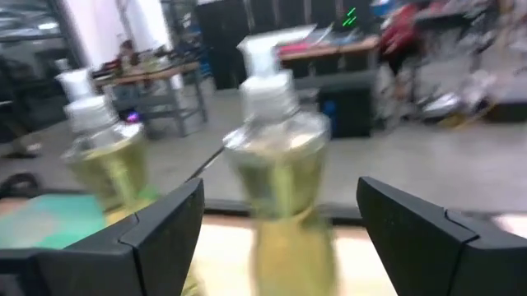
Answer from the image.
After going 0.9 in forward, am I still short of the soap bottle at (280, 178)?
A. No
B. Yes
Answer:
B
